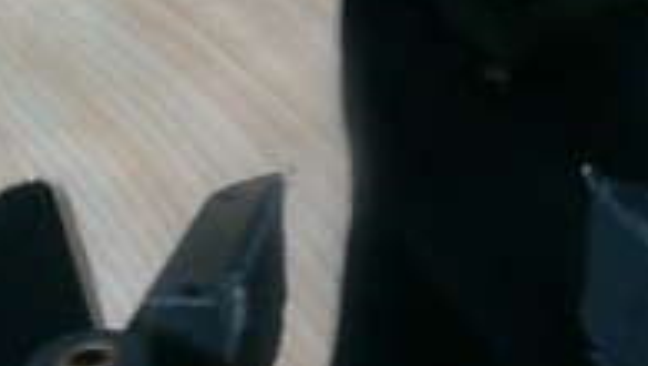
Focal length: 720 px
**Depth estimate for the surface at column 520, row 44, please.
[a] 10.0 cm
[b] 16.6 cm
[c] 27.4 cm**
a

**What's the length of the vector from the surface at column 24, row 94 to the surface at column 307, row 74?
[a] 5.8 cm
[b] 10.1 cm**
b

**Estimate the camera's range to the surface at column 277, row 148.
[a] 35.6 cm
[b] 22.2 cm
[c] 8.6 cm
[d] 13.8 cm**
b

